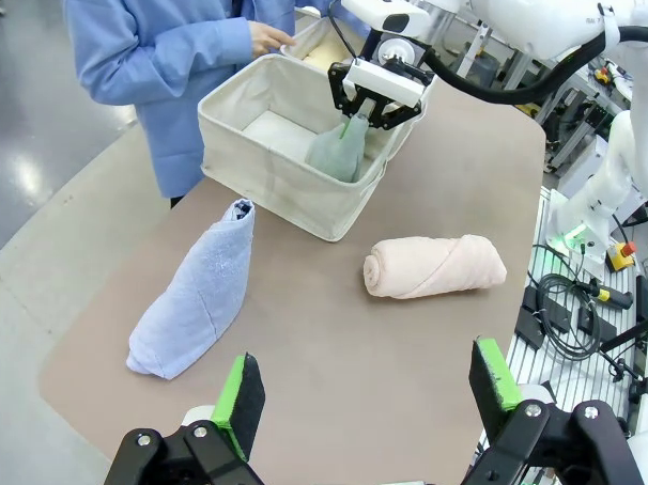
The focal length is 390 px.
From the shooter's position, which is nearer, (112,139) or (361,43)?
(361,43)

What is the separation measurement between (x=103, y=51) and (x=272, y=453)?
64.9 centimetres

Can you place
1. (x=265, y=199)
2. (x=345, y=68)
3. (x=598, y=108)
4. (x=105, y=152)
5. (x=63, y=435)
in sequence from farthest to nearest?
(x=598, y=108)
(x=105, y=152)
(x=63, y=435)
(x=265, y=199)
(x=345, y=68)

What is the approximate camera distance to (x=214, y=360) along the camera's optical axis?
1.607 ft

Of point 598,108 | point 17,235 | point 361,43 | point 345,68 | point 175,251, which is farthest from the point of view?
point 598,108

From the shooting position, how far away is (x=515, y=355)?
29.34 inches

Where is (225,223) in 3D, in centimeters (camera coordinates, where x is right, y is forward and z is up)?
(-10.1, 38.9, 1.9)

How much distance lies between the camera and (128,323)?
48.8 cm

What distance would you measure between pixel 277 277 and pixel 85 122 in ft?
6.192

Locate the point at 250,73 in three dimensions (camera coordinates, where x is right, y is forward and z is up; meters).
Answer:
(-0.129, 0.630, 0.298)

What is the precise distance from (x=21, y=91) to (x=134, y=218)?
58.46 inches

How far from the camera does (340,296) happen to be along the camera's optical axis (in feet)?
1.896

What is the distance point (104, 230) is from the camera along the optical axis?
1474 mm

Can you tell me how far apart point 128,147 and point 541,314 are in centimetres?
187.9

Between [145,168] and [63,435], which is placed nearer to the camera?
[63,435]

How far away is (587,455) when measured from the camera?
7.1 centimetres

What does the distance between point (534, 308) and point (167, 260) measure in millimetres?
776

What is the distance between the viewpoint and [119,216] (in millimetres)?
1524

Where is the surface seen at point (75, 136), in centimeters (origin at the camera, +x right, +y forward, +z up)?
(-133.0, 172.4, 57.2)

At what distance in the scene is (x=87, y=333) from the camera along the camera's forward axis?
464 mm

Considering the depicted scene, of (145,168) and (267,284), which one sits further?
(145,168)

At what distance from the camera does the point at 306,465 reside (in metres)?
0.442

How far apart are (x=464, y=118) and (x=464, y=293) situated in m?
0.494
